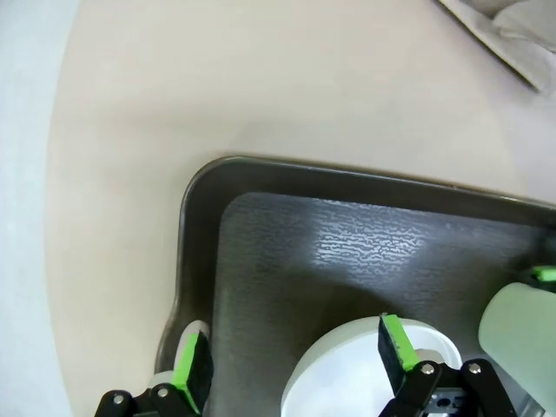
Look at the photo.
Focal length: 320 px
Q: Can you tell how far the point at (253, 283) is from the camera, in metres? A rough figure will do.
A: 0.19 metres.
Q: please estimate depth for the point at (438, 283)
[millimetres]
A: 209 millimetres.
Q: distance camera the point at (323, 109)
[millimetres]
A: 186 millimetres.
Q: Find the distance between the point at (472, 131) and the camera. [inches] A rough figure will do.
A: 8 inches.
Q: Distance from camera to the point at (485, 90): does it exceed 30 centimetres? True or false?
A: False.
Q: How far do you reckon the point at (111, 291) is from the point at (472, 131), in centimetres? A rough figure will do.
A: 28 centimetres.
